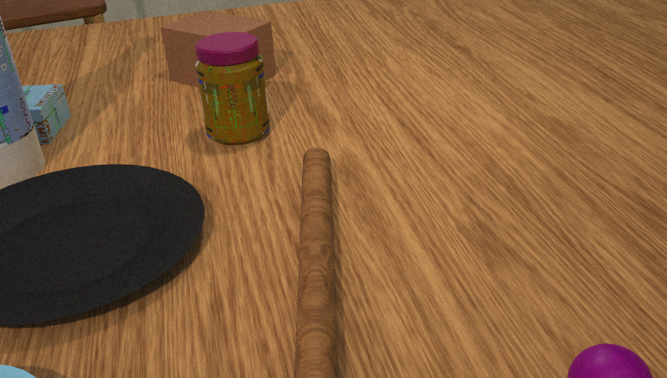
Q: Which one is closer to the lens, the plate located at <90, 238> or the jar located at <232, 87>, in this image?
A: plate
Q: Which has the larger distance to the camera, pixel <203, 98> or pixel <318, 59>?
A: pixel <318, 59>
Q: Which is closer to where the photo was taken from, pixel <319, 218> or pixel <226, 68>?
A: pixel <319, 218>
